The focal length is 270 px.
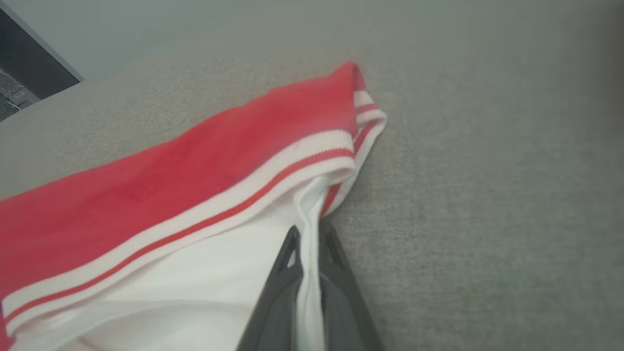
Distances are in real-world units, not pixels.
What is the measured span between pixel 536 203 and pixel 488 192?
14 millimetres

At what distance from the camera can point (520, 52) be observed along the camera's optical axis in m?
0.129

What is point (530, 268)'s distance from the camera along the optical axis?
0.080m

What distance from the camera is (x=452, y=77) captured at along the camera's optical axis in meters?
0.131

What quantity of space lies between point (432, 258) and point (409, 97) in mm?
77

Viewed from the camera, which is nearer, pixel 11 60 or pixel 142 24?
pixel 142 24

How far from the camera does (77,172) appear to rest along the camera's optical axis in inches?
6.85

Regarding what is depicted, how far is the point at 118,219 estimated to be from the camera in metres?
0.131

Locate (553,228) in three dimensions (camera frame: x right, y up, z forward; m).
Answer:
(0.075, -0.016, 0.084)

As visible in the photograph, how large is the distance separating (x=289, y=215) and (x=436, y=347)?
0.061m

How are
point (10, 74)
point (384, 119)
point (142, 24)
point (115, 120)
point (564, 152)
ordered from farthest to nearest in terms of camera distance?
1. point (10, 74)
2. point (142, 24)
3. point (115, 120)
4. point (384, 119)
5. point (564, 152)

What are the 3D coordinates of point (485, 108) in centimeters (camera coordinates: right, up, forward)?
(7.3, 2.8, 11.6)

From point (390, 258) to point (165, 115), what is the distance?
0.586 feet

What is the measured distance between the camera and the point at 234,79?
0.632 feet

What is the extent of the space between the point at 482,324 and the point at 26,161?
0.319m

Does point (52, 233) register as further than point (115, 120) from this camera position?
No

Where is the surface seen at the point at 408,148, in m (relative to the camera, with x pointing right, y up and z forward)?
(0.040, 0.011, 0.115)

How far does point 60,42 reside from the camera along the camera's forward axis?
57.3 centimetres

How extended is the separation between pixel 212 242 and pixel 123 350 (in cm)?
4.9

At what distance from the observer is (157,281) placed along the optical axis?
4.24 inches

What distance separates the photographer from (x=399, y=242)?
0.095 m

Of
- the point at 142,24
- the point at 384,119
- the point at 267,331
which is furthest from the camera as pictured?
the point at 142,24

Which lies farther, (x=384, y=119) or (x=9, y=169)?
(x=9, y=169)
